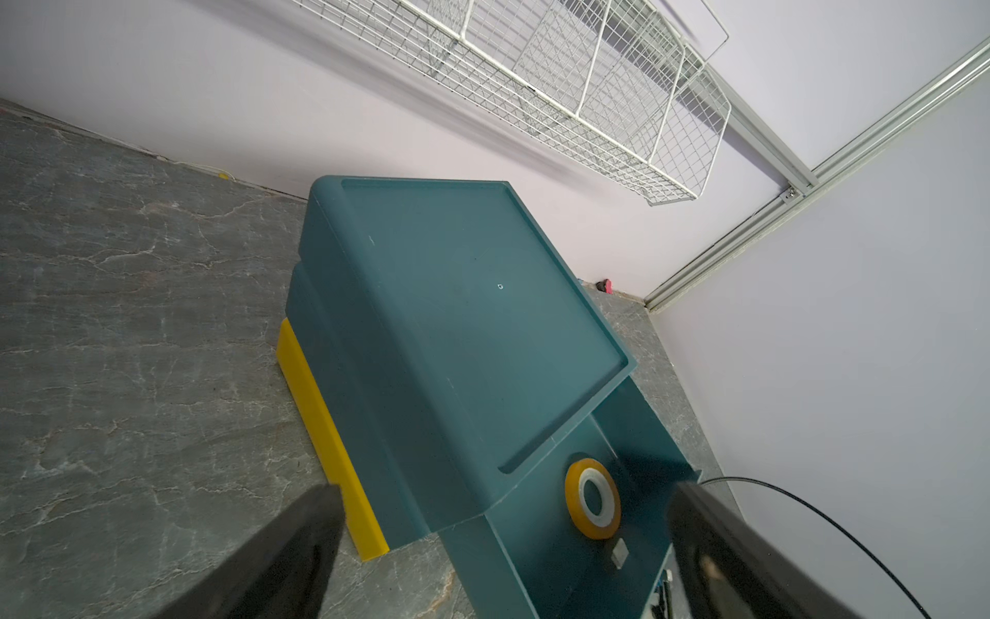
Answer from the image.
Please estimate how far the yellow strip near column 362, row 523 lies ahead of the gripper tips along its pointing axis. (Unit: millimetres)
The yellow strip near column 362, row 523 is 113 millimetres ahead.
How big is the sideways gap from the hand to the yellow strip near column 362, row 523, and which way in millimetres?
I'd say 110 millimetres to the left.
